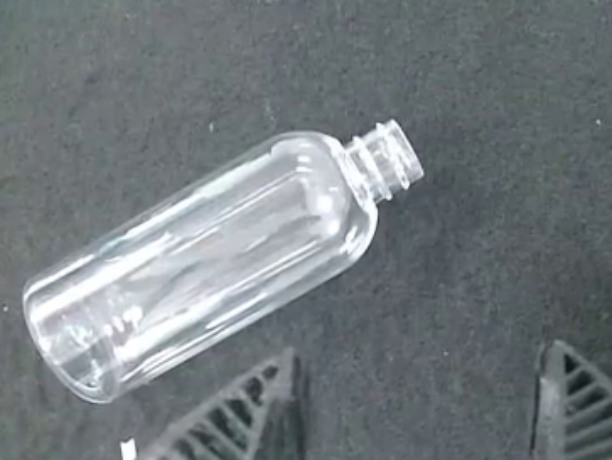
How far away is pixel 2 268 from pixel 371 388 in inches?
5.51

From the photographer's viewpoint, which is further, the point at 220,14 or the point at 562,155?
the point at 220,14

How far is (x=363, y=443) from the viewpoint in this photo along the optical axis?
0.205m

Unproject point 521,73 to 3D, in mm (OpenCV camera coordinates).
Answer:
(67, -49, 238)

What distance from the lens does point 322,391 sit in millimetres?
215

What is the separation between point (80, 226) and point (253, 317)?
87mm

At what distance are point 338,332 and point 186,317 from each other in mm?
45

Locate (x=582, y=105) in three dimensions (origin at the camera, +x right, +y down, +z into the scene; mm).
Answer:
(83, -37, 227)

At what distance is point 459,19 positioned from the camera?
25.4 cm

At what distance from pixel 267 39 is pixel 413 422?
0.480 feet

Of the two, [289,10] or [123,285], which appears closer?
[123,285]

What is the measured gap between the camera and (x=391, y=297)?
22.0 centimetres

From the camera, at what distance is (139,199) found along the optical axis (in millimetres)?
265

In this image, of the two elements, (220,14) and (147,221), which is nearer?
(147,221)

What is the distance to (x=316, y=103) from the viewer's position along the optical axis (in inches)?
10.15

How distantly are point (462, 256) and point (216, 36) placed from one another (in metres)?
0.128

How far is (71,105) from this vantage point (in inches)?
11.53

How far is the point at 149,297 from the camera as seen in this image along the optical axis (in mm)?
202

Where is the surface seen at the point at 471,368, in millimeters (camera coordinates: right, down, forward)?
(45, 38, 204)

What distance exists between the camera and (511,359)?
0.661 ft

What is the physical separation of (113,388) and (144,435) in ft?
0.096
